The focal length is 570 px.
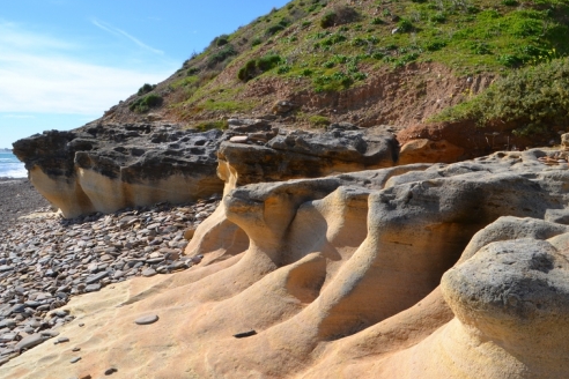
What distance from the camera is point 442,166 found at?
15.2 feet

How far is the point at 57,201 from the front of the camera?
12.7 meters

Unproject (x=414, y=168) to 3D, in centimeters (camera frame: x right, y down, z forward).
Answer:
(114, -19, 494)

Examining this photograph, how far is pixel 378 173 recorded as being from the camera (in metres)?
4.79

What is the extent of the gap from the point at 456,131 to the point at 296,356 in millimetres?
4845

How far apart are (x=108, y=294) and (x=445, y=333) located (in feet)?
13.6

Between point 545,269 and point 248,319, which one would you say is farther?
point 248,319

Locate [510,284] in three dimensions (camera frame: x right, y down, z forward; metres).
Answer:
(0.89, 0.38, 2.21)

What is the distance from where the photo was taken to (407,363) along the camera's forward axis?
2.77m

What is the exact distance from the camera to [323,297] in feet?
11.8

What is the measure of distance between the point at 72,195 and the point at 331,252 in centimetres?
979

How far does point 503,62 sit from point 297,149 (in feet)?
25.8

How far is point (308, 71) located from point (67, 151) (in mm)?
7866

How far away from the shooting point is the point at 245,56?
23625mm

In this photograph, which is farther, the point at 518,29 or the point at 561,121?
the point at 518,29

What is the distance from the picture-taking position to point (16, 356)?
16.2ft

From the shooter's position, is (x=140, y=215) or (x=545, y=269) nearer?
(x=545, y=269)

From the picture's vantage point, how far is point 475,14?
17.6 m

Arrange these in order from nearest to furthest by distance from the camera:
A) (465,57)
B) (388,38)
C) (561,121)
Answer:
1. (561,121)
2. (465,57)
3. (388,38)

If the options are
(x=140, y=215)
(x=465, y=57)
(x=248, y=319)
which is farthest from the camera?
(x=465, y=57)

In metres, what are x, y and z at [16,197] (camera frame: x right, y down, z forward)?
(-11.21, 0.32, 24.01)

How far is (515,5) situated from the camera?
17949mm

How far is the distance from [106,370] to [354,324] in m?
1.80
